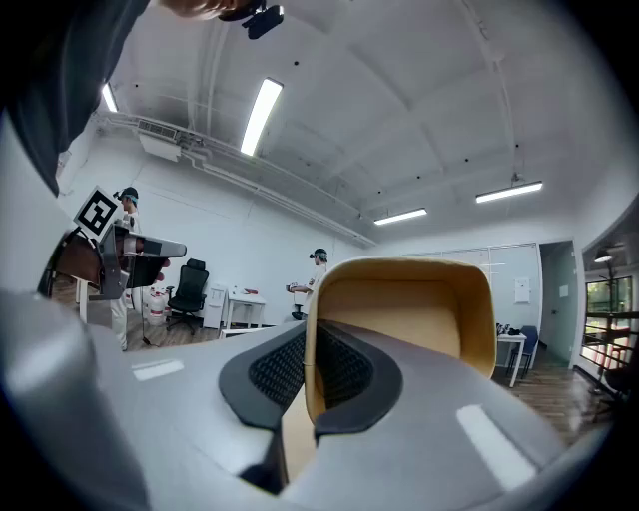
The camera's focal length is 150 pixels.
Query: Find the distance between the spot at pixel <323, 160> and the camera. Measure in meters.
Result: roughly 3.029 m
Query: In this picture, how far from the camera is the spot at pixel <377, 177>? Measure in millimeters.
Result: roughly 3192 mm
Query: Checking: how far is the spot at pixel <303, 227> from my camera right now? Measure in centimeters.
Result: roughly 376.6 cm
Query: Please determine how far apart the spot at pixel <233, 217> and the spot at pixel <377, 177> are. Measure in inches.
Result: roughly 132.0 in
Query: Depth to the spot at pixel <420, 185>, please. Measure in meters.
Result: roughly 2.896 m
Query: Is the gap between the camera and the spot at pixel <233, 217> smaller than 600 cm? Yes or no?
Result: yes
